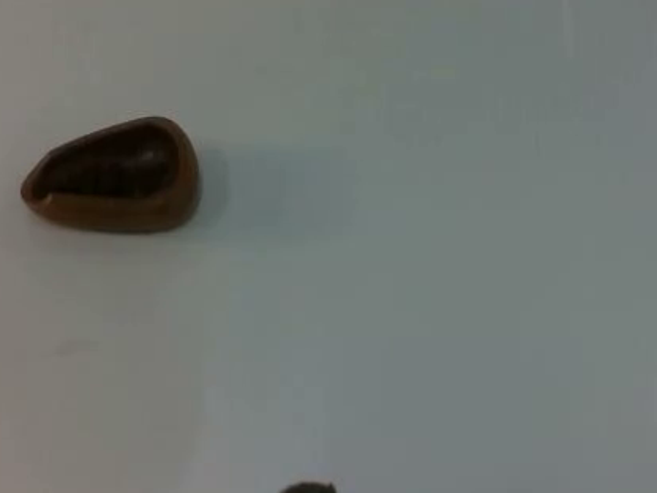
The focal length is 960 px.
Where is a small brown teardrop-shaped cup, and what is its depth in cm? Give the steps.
Pixel: (125, 177)
Endpoints: (29, 174), (199, 174)
Size in the image = 199 − 29 = 170 px
Real size ≈ 9.1 cm
Depth = focal length × real size ÷ size in the image = 960 × 9.1 ÷ 170 = 51.4 cm
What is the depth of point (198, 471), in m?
0.436
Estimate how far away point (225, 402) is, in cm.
46.0
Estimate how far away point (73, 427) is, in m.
0.453
